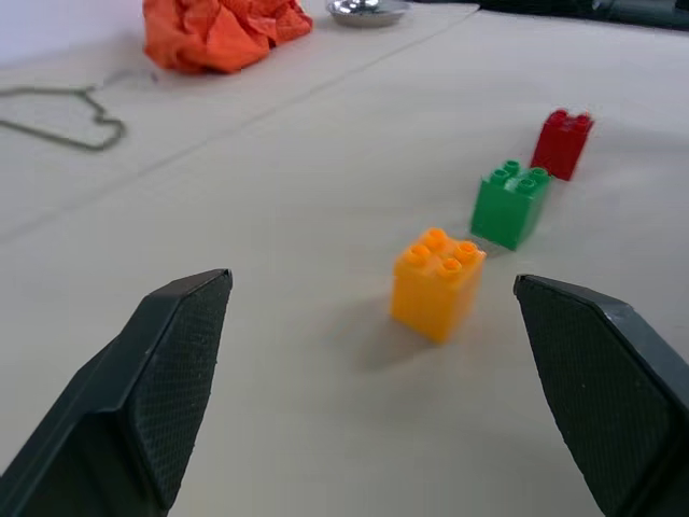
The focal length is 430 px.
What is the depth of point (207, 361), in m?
0.084
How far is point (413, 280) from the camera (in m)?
0.192
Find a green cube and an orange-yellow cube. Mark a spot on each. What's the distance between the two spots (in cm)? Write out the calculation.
Green cube: pixel (510, 199), depth ≈ 24.2 cm
Orange-yellow cube: pixel (438, 269), depth ≈ 18.6 cm
Gap in the image plane ≈ 6.7 cm
Depth gap = 24.2 − 18.6 = 5.6 cm
Straight-line distance = √(gap in the image plane² + depth gap²) = √(6.7² + 5.6²) = 8.7 cm
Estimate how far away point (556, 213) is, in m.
0.281
